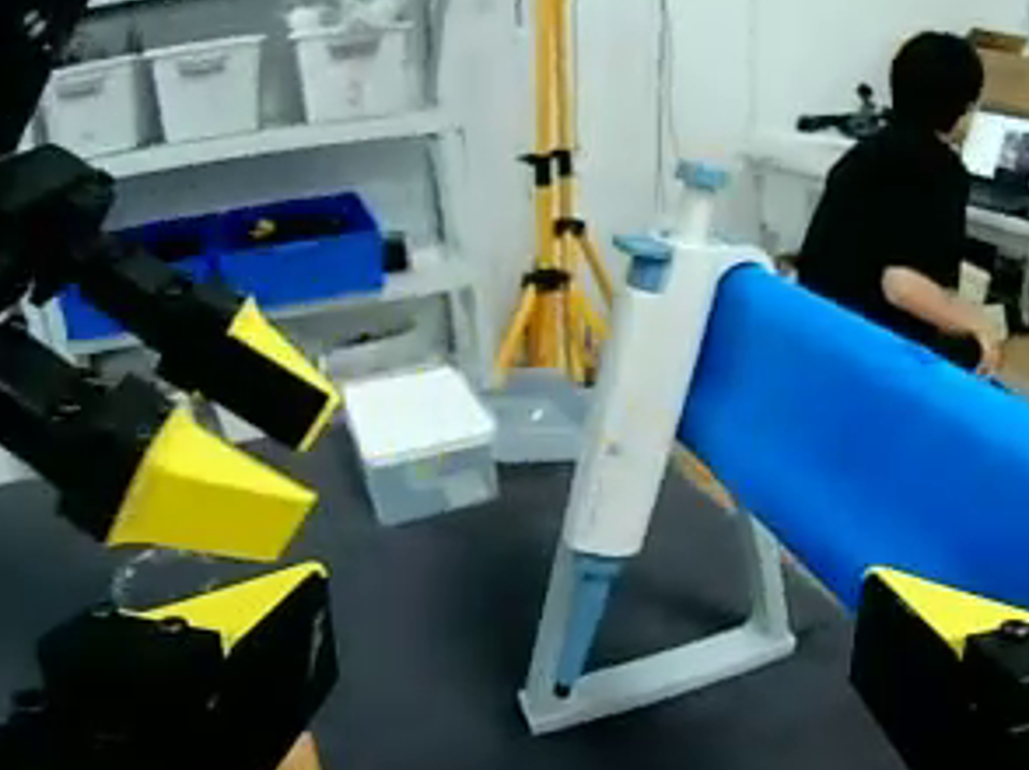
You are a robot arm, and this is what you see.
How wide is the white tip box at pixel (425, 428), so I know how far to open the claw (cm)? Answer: Best guess: 10.5 cm.
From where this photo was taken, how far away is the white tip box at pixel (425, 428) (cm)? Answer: I'd estimate 55.8 cm.
